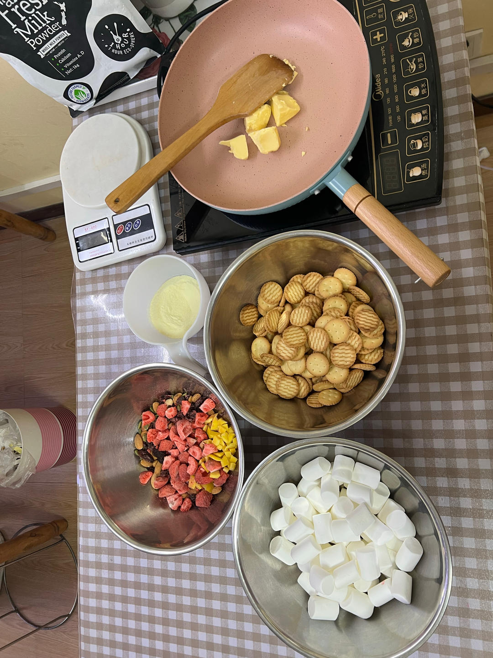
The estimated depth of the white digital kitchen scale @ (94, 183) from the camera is 88.0 cm.
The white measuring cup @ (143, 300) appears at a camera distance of 82.8 cm.
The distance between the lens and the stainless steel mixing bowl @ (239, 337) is 76.4 cm.
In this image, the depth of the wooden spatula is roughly 73.6 cm.
